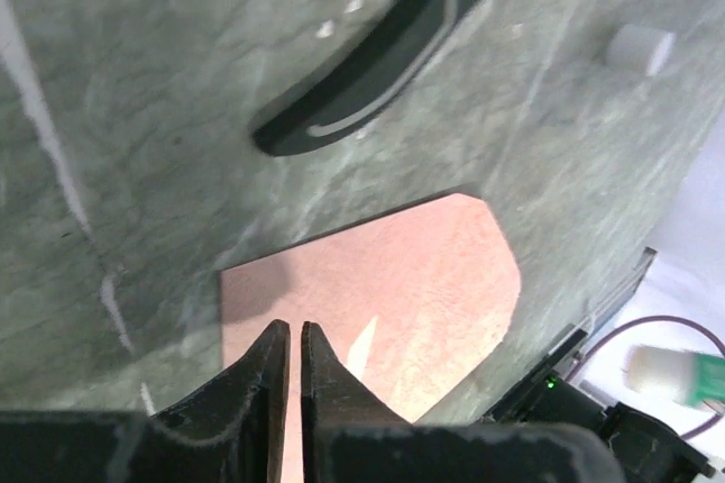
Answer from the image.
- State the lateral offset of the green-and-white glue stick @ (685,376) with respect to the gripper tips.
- 5 in right.
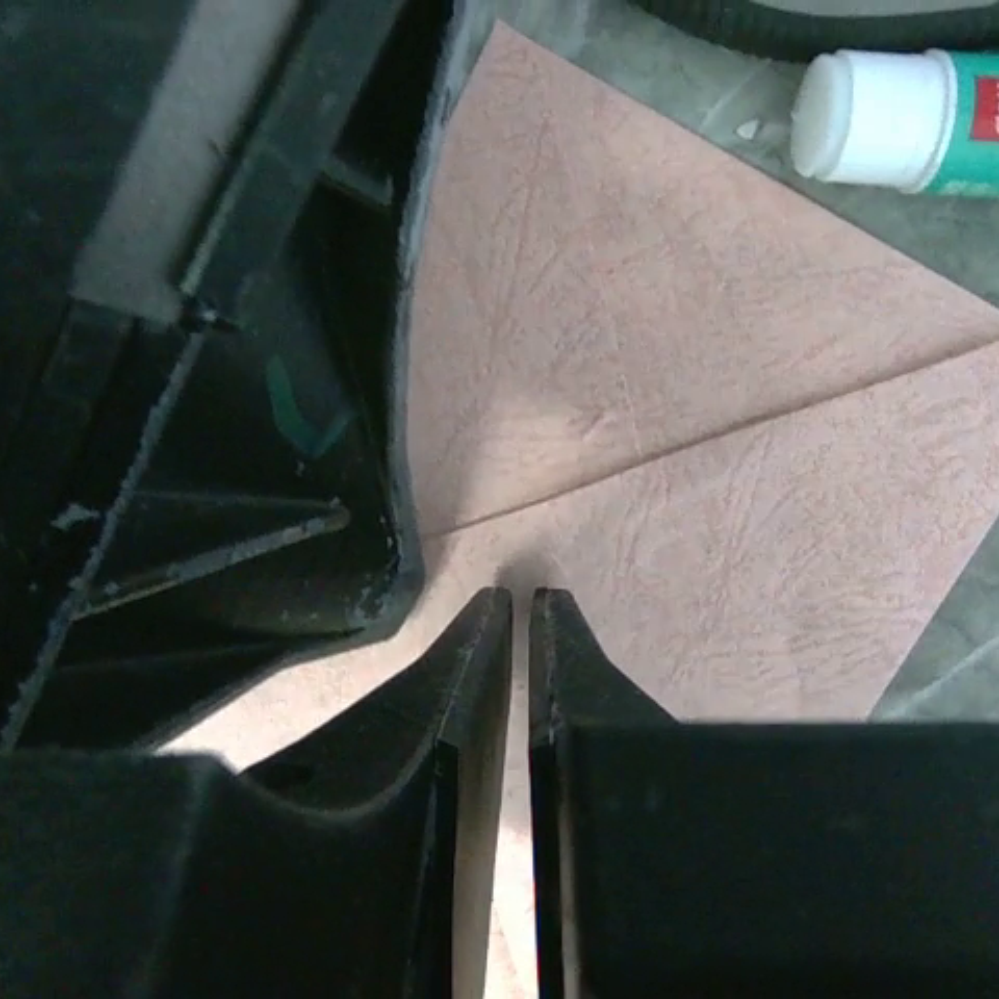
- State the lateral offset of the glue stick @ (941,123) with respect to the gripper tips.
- 2 in right.
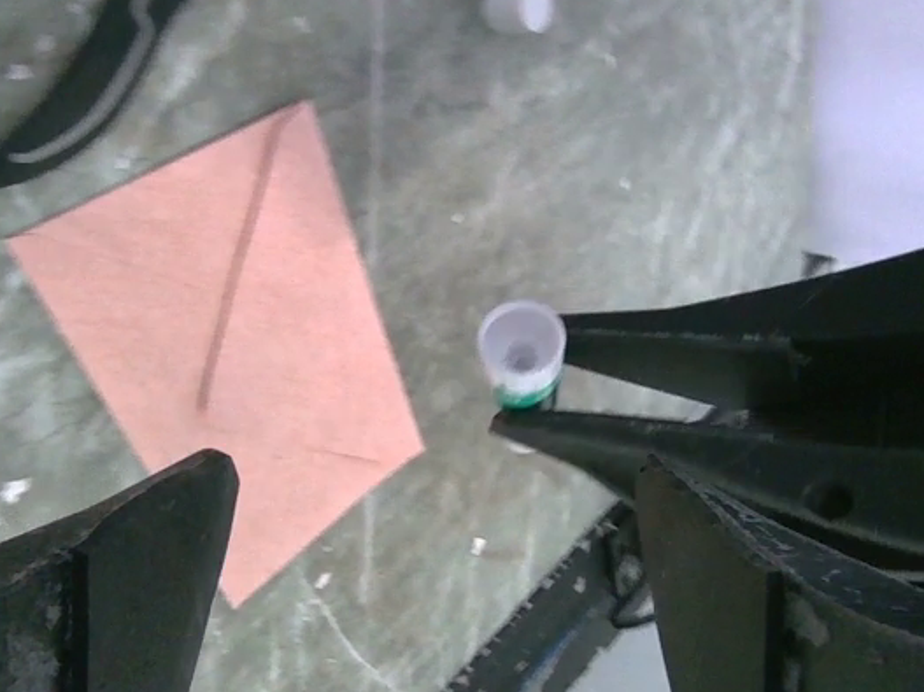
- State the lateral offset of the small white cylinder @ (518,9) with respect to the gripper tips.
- 1 in right.
